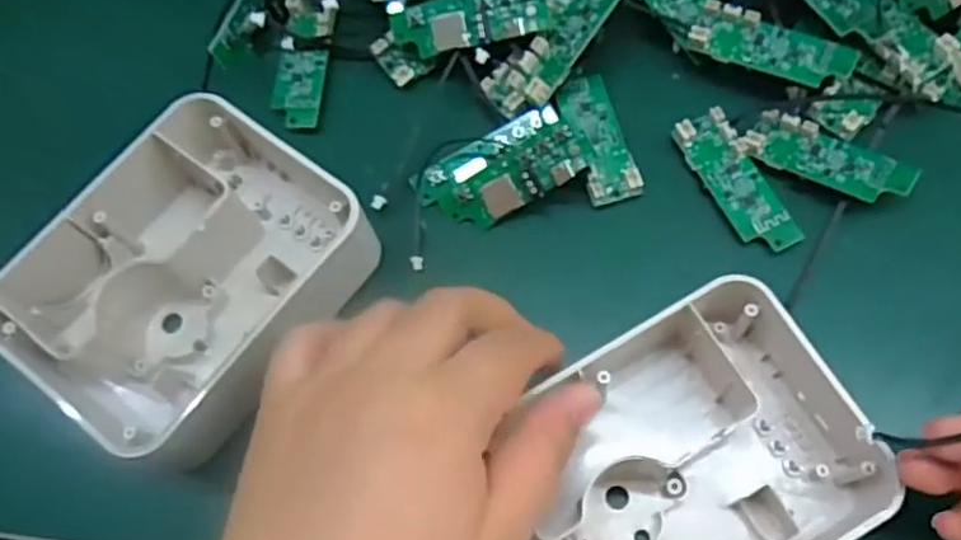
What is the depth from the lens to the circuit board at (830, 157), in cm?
32.1
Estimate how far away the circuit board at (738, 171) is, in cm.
32.4
